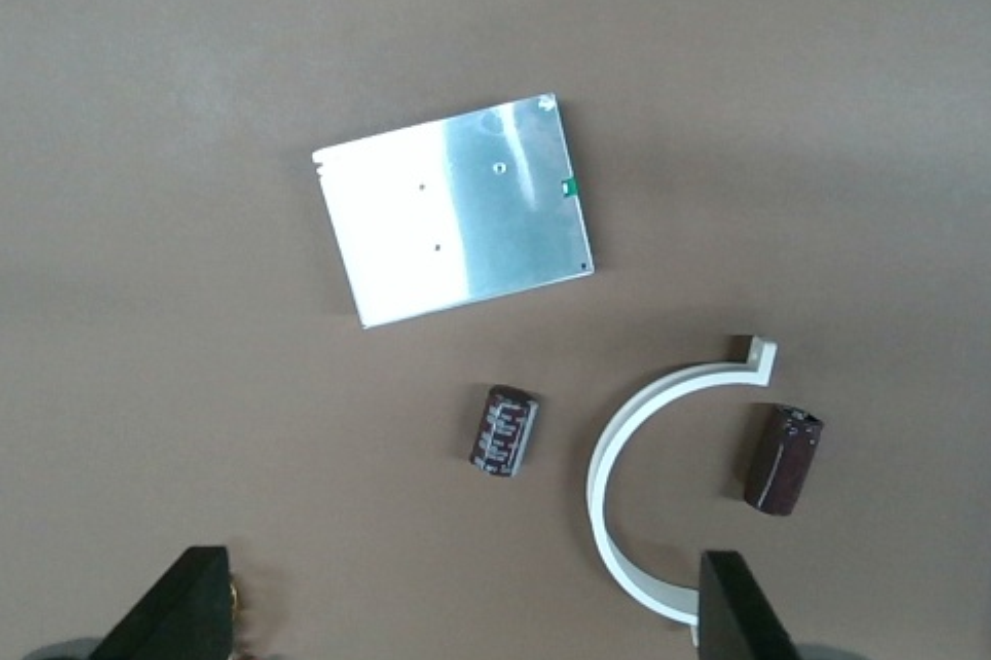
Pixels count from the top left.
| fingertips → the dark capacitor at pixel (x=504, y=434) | 296mm. |
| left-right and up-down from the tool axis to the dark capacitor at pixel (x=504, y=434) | Right 4mm; down 46mm. |
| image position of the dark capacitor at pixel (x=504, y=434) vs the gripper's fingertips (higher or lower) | Higher. |
